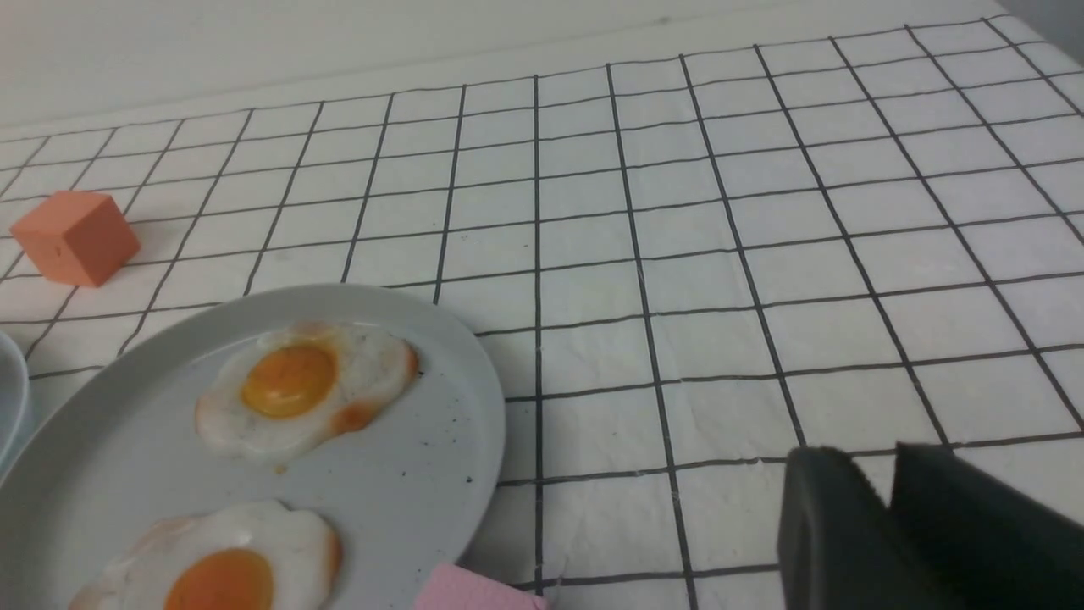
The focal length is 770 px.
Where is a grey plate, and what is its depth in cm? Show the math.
Position in the image: (114, 471)
Endpoints: (28, 446), (502, 447)
Size in the image = √((502 − 28)² + (447 − 446)²) = 474 px
Real size ≈ 18.2 cm
Distance from the camera = focal length × real size ÷ size in the image = 770 × 18.2 ÷ 474 = 29.6 cm
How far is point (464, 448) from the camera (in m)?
0.29
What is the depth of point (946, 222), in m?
0.36
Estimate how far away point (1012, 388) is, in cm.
28.3
